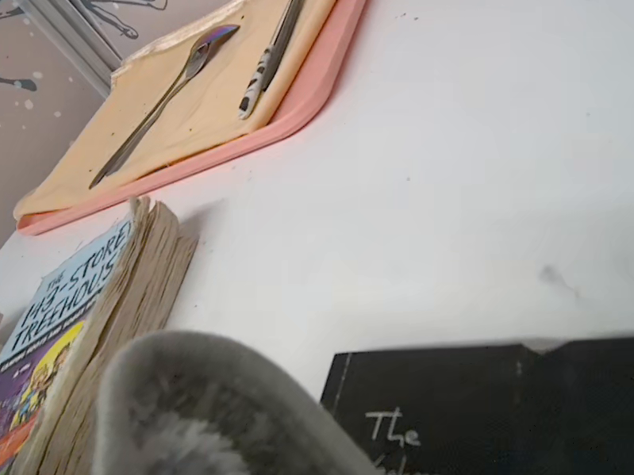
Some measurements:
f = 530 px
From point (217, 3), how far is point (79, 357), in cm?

44.6cm

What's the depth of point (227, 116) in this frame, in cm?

34.1cm

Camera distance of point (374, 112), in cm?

25.9cm

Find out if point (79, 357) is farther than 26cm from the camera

No

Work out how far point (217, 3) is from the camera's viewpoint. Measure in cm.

55.4cm

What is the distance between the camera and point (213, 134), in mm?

337mm

